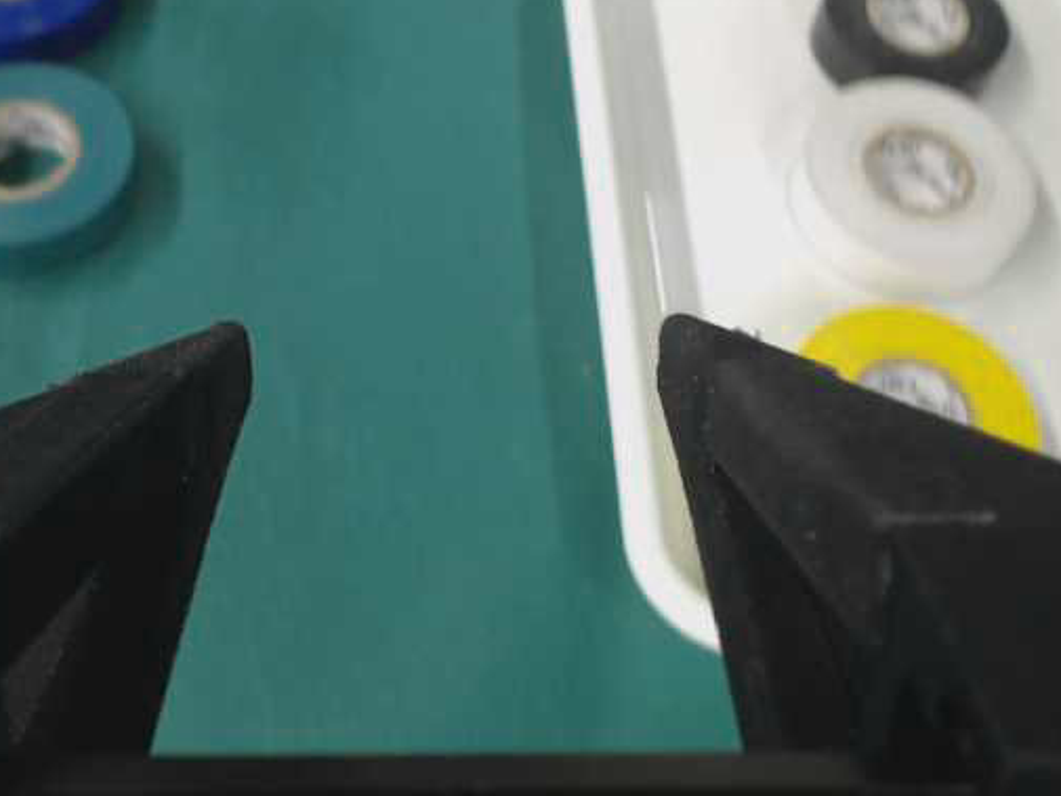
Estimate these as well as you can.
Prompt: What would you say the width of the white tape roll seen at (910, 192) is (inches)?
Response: Probably around 2.9 in.

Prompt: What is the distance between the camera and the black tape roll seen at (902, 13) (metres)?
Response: Roughly 0.486 m.

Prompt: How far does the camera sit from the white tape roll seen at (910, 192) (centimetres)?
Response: About 45.5 cm.

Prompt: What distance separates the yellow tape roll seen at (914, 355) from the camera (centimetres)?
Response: Maybe 40.6 cm.

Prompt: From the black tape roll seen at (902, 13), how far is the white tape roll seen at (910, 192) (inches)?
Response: Approximately 2.9 in.

